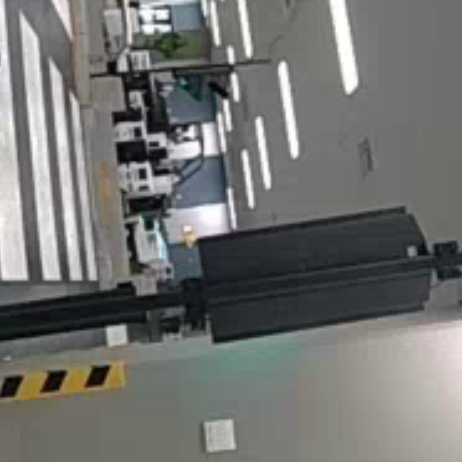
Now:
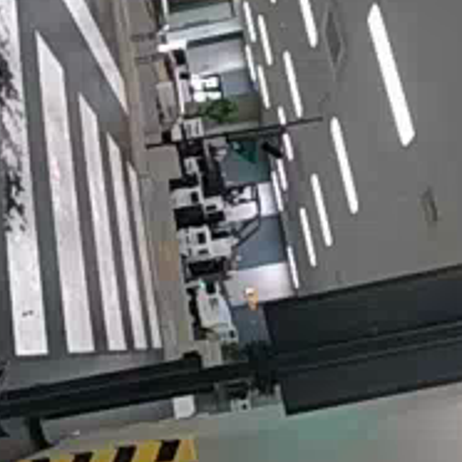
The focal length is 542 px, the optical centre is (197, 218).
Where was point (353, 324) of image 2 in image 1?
[282, 260]
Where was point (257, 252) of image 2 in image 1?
[197, 191]
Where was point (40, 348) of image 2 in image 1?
out of view
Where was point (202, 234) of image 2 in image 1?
[143, 170]
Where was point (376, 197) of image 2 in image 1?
[317, 143]
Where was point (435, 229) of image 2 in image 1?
[369, 178]
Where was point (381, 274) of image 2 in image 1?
[315, 219]
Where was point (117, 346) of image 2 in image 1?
[52, 276]
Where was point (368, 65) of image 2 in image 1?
[320, 10]
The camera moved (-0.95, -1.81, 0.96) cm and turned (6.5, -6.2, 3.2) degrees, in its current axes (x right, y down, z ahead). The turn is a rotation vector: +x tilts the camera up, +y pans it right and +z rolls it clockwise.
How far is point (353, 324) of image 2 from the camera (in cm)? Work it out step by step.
In image 1: (282, 260)
Lens distortion: small
Corrected for the turn = (282, 260) rotated by (-6.5, 6.2, -3.2) degrees = (349, 318)
Parallax in y = 318 - 324 = -6 px, too small to triangulate
Depth ≈ 160.7 cm
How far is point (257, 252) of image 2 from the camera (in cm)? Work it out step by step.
In image 1: (197, 191)
Lens distortion: small
Corrected for the turn = (197, 191) rotated by (-6.5, 6.2, -3.2) degrees = (256, 251)
Parallax in x = 256 - 257 = -1 px, too small to triangulate
Depth ≈ 1304.9 cm
